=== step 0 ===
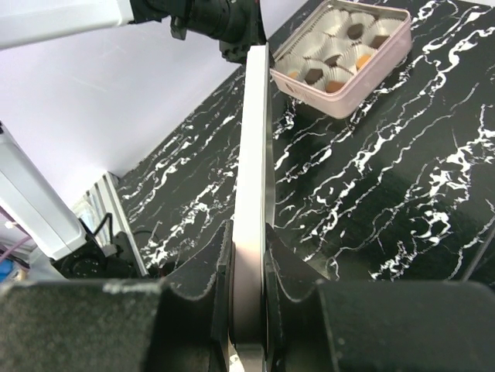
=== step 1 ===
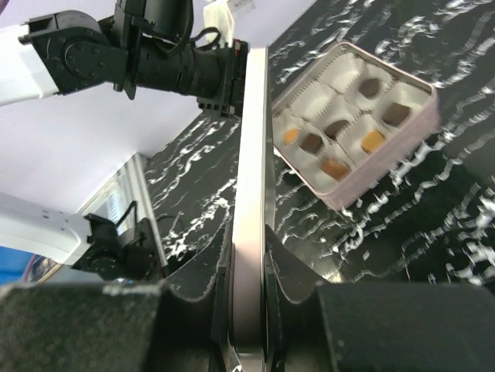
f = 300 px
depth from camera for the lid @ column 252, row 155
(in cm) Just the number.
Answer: 13.1
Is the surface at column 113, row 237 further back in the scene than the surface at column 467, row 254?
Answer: Yes.
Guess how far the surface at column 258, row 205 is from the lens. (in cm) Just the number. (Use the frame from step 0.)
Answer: 11.6
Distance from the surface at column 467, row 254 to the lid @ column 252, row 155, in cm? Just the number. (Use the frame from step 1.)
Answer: 30.0
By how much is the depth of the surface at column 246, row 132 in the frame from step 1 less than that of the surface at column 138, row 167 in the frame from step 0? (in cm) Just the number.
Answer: 56.2
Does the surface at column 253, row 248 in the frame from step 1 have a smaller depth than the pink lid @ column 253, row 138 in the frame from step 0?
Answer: Yes.
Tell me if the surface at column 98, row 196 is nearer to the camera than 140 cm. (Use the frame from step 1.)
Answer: Yes.
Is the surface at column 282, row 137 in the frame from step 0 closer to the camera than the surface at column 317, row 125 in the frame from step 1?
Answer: No.
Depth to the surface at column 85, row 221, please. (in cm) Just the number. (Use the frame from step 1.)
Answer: 46.4
